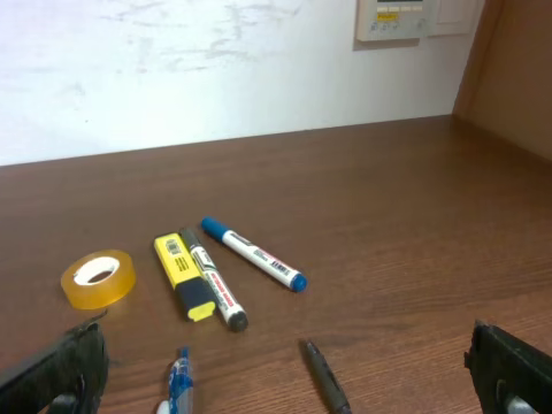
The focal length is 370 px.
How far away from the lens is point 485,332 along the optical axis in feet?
0.281

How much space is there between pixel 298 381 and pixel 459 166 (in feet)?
1.363

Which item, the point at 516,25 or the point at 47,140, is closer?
the point at 47,140

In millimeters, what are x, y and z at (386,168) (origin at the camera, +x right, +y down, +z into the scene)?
(159, -55, 526)

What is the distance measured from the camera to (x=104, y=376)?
0.312ft

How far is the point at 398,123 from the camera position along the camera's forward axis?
68.1cm

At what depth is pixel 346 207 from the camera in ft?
1.448

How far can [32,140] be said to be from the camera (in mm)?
540

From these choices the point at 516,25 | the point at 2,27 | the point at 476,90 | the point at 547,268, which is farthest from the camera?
the point at 476,90

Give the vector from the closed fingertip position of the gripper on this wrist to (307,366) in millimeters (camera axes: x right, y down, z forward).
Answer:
(19, 79, 171)

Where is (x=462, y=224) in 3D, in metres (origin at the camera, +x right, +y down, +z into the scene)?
(0.210, 0.020, 0.409)

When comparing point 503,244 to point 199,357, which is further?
point 503,244

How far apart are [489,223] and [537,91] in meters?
0.301

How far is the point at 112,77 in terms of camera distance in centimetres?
52.4

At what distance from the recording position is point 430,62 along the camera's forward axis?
65.3cm

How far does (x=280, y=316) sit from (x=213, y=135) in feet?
1.258

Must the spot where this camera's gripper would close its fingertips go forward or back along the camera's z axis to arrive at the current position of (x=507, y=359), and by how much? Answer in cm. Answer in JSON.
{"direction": "back", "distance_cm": 1.8}

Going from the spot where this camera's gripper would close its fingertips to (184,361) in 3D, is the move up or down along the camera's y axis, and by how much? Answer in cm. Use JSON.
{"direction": "down", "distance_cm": 7.3}

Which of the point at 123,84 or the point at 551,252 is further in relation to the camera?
the point at 123,84

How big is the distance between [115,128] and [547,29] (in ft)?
2.171

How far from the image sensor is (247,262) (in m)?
0.361

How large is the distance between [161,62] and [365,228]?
367mm

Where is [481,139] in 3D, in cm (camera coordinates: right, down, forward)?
(34.9, -11.4, 61.6)

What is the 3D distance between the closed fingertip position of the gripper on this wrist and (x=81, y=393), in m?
0.049

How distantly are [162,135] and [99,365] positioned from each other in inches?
21.00

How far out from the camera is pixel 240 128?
61.7cm

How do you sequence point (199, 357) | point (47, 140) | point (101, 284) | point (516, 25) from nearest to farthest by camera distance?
point (199, 357)
point (101, 284)
point (47, 140)
point (516, 25)
